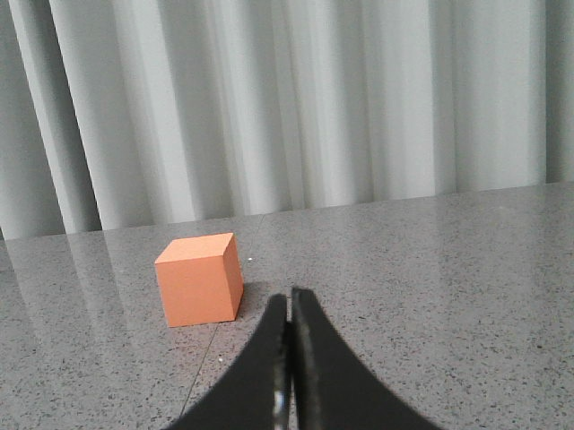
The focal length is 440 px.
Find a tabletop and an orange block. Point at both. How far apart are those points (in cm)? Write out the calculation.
Tabletop: at (224, 344), depth ≈ 35.4 cm
Orange block: at (200, 279), depth ≈ 38.2 cm
Offset across the image ≈ 5.3 cm
Depth offset = 38.2 − 35.4 = 2.8 cm
Distance = √(offset across the image² + depth offset²) = √(5.3² + 2.8²) = 6.0 cm
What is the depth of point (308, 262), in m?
0.493
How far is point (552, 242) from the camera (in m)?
0.467
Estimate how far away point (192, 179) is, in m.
0.714
